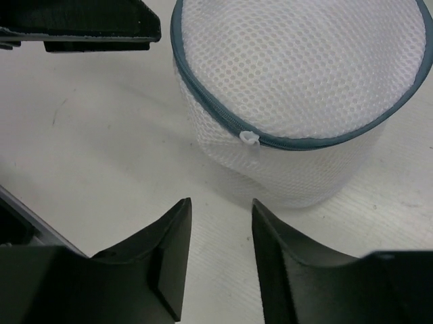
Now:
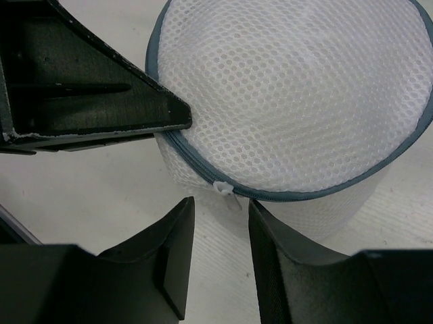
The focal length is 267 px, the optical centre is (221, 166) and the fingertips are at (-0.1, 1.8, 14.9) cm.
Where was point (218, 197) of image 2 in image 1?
[242, 150]
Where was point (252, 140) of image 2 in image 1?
[275, 91]
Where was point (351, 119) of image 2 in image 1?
[360, 71]
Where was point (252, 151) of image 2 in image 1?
[275, 101]
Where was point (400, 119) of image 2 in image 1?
[400, 75]
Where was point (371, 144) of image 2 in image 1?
[378, 94]
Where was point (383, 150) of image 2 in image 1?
[388, 100]
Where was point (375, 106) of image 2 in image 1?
[380, 62]
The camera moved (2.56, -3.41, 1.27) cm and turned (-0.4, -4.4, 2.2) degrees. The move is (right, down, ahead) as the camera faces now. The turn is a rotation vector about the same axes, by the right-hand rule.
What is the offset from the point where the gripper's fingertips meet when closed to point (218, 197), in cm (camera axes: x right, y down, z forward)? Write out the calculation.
Match in image 1: (242, 150)
Lens distortion: small
Without the rotation = (242, 150) rotated by (0.4, 4.4, -2.2) degrees = (262, 147)
Shift in y = 147 - 197 = -50 px
Pixels from centre = 147 - 166 = -19 px
Depth = (focal length * move down - pixels from centre * move ahead) / shift = (267 * (-3.41) - (-19) * 1.27) / (-50) = (-910.47 - (-24.13)) / (-50) = -886.34 / (-50) = 17.7 cm
Right of the camera = (x - centre x) * depth / focal length = (218 - 221) * 17.7 / 267 = -0.2 cm
Down from the camera = (y - centre y) * depth / focal length = (197 - 166) * 17.7 / 267 = 2.1 cm
Offset = (right, down, depth) - fingertips = (-0.2, 2.1, 17.7) - (-0.1, 1.8, 14.9) = (-0.1, 0.3, 2.8) cm
If I closed now, would that point be between the fingertips? no
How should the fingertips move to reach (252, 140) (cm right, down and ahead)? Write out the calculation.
Match in image 1: (275, 91)
Lens distortion: small
Without the rotation = (275, 91) rotated by (0.4, 4.4, -2.2) degrees = (294, 85)
Shift in y = 85 - 140 = -55 px
Pixels from centre = 85 - 166 = -81 px
Depth = (focal length * move down - pixels from centre * move ahead) / shift = (267 * (-3.41) - (-81) * 1.27) / (-55) = (-910.47 - (-102.87)) / (-55) = -807.6 / (-55) = 14.7 cm
Right of the camera = (x - centre x) * depth / focal length = (252 - 221) * 14.7 / 267 = 1.7 cm
Down from the camera = (y - centre y) * depth / focal length = (140 - 166) * 14.7 / 267 = -1.4 cm
Offset = (right, down, depth) - fingertips = (1.7, -1.4, 14.7) - (-0.1, 1.8, 14.9) = (1.8, -3.2, -0.2) cm
If I closed now, would that point be between the fingertips? no
